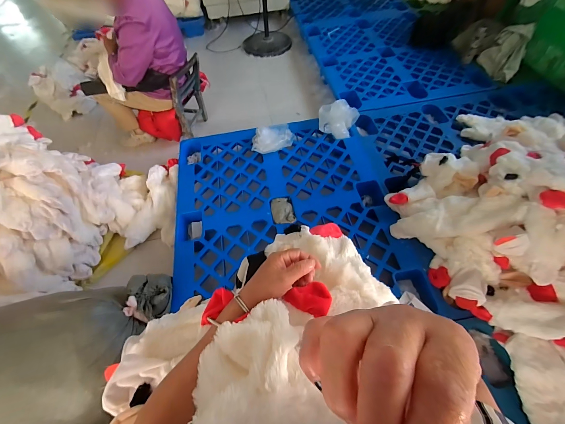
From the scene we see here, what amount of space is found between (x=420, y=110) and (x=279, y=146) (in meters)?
0.984

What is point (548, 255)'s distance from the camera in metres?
0.827

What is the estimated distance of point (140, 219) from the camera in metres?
1.283

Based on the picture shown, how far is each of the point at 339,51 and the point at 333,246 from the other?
2.038 m

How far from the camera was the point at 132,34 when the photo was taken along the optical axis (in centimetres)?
114.7

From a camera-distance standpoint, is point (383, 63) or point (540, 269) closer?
point (540, 269)

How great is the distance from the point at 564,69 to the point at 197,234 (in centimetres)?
275.0

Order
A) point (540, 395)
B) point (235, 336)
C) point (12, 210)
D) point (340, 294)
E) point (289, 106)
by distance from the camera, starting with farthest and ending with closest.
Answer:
point (289, 106), point (12, 210), point (540, 395), point (340, 294), point (235, 336)

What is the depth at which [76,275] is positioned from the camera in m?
1.185

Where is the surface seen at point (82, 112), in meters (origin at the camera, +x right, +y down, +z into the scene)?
(-1.493, -0.741, 1.965)

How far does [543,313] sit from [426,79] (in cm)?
167.5

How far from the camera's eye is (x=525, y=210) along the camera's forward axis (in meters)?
0.889

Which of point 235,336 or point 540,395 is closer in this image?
point 235,336

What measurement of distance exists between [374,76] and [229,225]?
5.089 ft

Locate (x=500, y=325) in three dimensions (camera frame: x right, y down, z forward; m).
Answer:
(0.696, 0.364, 0.844)

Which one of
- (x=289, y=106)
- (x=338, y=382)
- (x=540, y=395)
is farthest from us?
(x=289, y=106)

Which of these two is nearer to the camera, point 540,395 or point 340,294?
point 340,294

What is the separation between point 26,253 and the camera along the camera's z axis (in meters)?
1.079

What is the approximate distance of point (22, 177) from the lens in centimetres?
108.4

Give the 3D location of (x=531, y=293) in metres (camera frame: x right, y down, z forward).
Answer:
(0.783, 0.255, 0.829)

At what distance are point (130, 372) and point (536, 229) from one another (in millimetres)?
1165

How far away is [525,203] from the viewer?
896 mm

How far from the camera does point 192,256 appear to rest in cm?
112.0
